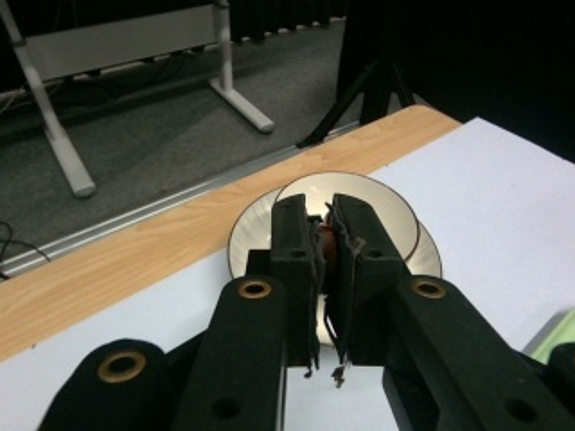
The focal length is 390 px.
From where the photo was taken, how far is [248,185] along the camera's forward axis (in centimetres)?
46.7

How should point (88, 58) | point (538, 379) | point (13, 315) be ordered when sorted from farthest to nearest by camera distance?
point (88, 58) > point (13, 315) > point (538, 379)

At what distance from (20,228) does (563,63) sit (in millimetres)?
1589

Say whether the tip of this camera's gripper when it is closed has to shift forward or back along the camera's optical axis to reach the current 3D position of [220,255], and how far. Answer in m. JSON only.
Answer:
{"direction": "forward", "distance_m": 0.249}

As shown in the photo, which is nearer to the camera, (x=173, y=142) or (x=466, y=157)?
(x=466, y=157)

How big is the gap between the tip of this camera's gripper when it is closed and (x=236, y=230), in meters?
0.238

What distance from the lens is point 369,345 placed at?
8.6 cm

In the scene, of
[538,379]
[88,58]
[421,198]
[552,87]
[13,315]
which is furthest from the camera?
[88,58]

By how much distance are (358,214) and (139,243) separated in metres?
0.342

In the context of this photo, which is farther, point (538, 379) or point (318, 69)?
point (318, 69)

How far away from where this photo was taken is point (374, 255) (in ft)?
0.273

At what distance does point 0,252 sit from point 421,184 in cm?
121.6

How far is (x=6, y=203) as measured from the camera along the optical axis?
1.266 meters

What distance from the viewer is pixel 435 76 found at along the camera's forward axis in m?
1.363

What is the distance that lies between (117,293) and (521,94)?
1.177 meters

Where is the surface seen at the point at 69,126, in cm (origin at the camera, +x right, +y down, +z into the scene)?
(-90.2, -36.8, 159.2)

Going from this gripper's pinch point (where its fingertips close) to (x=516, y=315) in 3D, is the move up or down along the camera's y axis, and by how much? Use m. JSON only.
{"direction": "down", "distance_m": 0.078}

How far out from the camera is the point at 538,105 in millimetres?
1064

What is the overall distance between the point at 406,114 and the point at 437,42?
2.863 feet

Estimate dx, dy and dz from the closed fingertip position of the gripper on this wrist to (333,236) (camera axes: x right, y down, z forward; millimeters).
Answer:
(3, -2, -15)

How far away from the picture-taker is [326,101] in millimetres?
1834

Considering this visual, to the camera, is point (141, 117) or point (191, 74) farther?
point (191, 74)

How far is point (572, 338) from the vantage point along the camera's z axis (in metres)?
0.318

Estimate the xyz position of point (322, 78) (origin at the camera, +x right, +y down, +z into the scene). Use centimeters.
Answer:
(18.0, -70.8, 201.1)

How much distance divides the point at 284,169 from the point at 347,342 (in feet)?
1.365

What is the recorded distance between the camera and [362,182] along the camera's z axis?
1.119 ft

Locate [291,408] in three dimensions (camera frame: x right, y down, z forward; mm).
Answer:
(3, 135, 271)
